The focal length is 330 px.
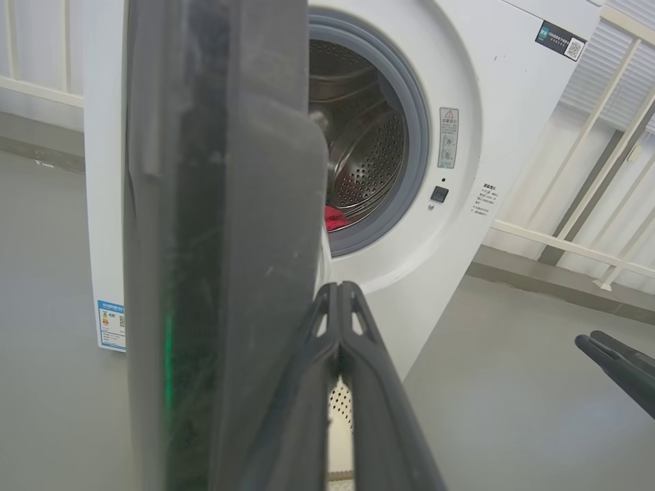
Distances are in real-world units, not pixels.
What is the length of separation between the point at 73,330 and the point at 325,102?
673mm

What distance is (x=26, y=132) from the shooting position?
1.102 meters

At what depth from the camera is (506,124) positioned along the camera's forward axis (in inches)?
17.46

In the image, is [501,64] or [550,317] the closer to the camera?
[501,64]

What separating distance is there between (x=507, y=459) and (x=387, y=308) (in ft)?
1.505

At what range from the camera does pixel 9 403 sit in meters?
0.469

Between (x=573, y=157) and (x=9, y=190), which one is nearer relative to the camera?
(x=9, y=190)

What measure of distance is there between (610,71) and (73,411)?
1.717 metres

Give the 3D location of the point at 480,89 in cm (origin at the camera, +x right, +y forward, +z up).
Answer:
(19.4, 42.2, 19.8)

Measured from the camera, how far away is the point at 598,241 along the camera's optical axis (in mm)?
1481

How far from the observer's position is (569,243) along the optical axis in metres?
1.482

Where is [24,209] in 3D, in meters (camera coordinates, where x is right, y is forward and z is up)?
(-0.764, 0.846, 0.092)

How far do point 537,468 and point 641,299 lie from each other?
4.527 feet

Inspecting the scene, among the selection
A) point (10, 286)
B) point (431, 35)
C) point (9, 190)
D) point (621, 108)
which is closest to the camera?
point (431, 35)

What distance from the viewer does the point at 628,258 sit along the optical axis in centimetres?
147.8

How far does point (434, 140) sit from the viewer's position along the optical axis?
0.467m

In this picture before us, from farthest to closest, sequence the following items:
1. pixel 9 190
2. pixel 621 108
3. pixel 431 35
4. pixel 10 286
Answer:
pixel 621 108 → pixel 9 190 → pixel 10 286 → pixel 431 35

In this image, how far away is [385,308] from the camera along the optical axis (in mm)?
575

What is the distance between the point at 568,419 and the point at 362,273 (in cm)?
77.0

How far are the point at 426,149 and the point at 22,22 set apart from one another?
1.331 m

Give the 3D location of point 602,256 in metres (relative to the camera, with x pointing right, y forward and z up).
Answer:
(1.278, 1.481, -0.048)

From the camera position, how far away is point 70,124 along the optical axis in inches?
47.32

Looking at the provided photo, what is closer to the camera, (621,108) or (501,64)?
(501,64)
